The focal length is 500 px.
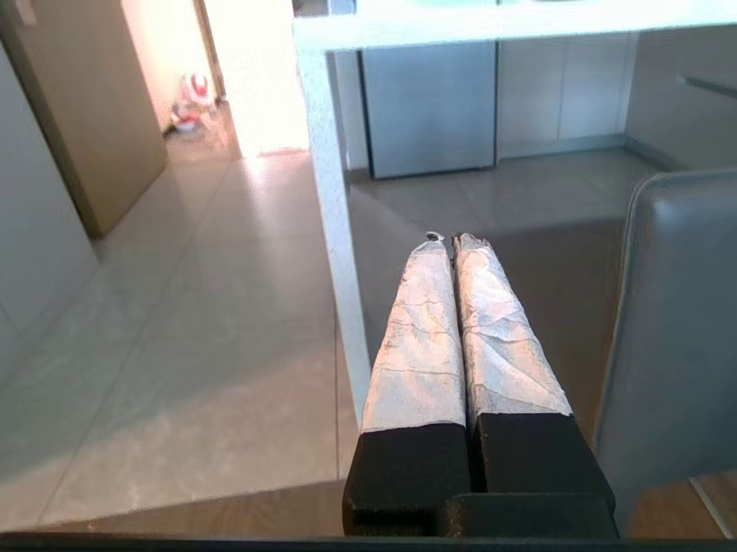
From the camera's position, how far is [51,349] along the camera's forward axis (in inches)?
60.31

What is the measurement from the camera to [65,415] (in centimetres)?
129.5

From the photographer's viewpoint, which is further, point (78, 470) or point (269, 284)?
point (269, 284)

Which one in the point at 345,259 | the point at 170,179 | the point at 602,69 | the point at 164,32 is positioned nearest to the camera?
the point at 345,259

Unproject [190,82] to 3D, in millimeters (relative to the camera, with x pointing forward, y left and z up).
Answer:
(3898, 1341, 1475)

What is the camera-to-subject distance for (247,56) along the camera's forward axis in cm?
406.1

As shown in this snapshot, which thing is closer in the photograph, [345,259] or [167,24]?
[345,259]

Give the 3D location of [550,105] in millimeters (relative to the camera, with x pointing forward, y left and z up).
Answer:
(2369, -891, 835)

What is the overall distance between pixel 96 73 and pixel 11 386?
1.451 meters

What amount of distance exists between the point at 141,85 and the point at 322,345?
6.607ft

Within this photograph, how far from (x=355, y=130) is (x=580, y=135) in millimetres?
1139

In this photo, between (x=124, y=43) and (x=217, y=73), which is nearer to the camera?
(x=124, y=43)

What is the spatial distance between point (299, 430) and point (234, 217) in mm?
1346

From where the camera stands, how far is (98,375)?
1.416 meters

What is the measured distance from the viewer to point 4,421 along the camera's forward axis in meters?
1.300

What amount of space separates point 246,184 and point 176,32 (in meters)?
1.968

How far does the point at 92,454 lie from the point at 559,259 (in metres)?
1.130

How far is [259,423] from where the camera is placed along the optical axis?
3.988ft

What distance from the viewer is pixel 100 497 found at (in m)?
1.082

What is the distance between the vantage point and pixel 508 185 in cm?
223.6

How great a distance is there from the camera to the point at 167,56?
12.104ft

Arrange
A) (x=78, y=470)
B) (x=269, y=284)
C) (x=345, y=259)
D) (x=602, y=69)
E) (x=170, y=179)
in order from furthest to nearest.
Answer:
(x=170, y=179) > (x=602, y=69) > (x=269, y=284) > (x=78, y=470) > (x=345, y=259)

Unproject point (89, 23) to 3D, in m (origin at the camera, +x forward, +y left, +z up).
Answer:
(2.205, 1.180, 1.076)
